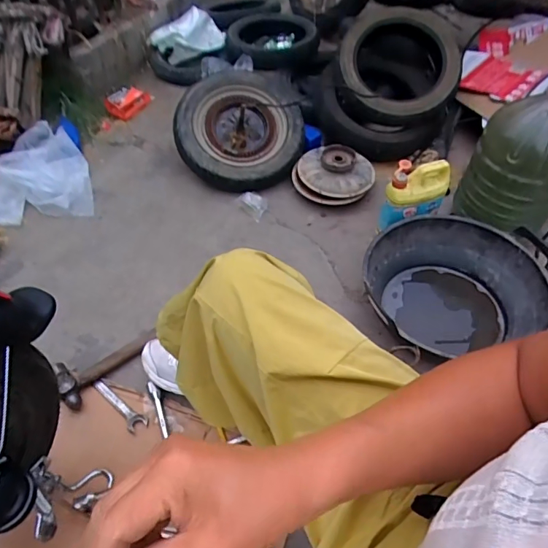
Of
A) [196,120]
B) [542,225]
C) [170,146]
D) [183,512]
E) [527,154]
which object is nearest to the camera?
[183,512]

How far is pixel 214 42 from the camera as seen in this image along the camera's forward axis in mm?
1650

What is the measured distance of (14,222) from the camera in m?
1.216

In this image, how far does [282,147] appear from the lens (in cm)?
126.2

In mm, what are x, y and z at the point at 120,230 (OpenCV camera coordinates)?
(-412, -118, 1207)

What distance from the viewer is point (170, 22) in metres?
1.683

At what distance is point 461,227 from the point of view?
101.4cm

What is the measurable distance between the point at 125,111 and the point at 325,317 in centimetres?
127.7

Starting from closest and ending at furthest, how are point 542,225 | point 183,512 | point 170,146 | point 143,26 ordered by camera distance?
point 183,512
point 542,225
point 170,146
point 143,26

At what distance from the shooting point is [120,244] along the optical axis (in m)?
1.172

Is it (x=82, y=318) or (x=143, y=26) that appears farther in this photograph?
(x=143, y=26)

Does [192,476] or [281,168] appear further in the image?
[281,168]

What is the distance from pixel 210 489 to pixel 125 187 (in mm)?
1176

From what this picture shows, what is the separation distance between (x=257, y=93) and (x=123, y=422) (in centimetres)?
95.6

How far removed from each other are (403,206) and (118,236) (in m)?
0.731

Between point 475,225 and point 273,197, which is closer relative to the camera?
point 475,225

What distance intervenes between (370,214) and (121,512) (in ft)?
3.543

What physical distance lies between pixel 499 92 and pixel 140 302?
122.0 centimetres

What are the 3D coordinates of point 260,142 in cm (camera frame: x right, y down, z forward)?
(-3.9, -36.9, 126.5)

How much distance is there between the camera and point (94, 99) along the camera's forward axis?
1.491 meters

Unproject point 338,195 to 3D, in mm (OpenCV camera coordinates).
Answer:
(171, -207, 1181)

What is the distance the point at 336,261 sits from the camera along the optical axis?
109.5cm

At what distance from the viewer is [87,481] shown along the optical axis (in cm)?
79.3
